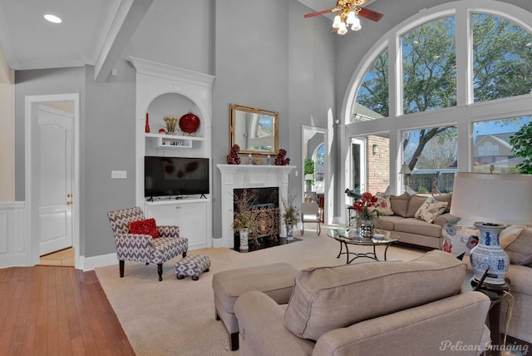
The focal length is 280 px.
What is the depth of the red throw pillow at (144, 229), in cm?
371.1
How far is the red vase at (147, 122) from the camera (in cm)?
454.3
